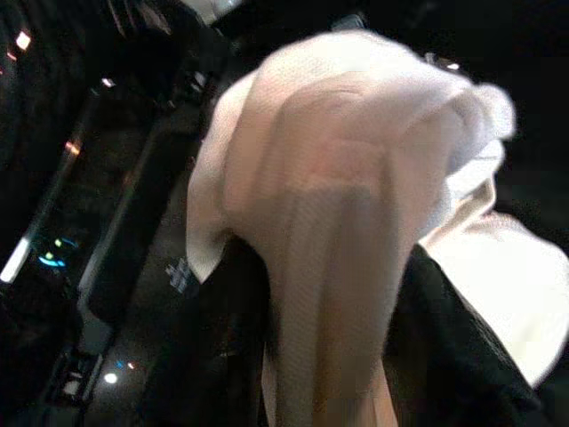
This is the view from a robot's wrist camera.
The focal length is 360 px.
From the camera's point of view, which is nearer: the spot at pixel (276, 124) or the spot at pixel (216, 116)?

spot at pixel (276, 124)

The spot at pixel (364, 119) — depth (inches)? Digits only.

2.6

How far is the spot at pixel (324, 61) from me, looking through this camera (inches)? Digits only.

3.8

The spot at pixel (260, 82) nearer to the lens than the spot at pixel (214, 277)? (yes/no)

No.

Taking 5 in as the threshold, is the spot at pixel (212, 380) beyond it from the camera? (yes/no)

No.

